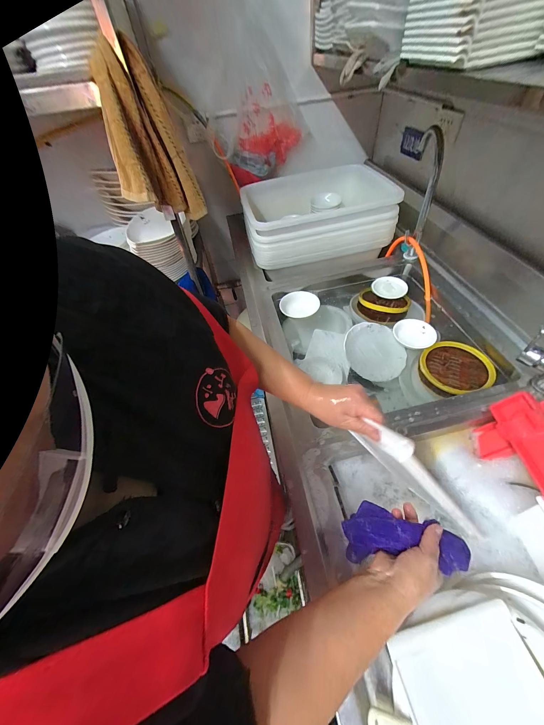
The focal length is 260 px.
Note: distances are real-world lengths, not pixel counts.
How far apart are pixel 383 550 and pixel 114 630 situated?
0.35 m

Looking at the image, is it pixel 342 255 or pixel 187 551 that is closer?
pixel 187 551

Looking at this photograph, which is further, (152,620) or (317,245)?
(317,245)

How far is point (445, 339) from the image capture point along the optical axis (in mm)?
739

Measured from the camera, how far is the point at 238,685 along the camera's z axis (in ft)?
0.70

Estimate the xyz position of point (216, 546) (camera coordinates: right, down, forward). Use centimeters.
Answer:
(-4.7, 15.7, 22.1)

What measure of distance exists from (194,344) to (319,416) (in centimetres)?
22.4

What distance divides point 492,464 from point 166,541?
2.154 ft

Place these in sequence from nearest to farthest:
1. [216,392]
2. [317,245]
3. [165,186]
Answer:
[216,392] < [165,186] < [317,245]

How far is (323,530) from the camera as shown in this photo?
0.47 m

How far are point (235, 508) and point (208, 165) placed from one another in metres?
1.31

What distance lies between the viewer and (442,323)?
0.77 meters

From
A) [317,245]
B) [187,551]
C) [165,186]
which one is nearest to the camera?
[187,551]

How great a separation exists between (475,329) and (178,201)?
899 millimetres

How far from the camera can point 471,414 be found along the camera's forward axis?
1.782 ft

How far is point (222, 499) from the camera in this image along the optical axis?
9.70 inches

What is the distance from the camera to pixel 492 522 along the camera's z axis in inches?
18.94

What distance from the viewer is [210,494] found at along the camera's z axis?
0.779 feet

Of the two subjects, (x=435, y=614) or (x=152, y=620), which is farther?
(x=435, y=614)

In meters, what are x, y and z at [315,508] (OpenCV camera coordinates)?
(0.080, 0.272, 0.480)

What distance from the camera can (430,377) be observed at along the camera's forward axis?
66.5cm

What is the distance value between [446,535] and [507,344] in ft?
1.79

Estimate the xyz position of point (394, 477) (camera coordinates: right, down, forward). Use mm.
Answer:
(260, 245, 548)
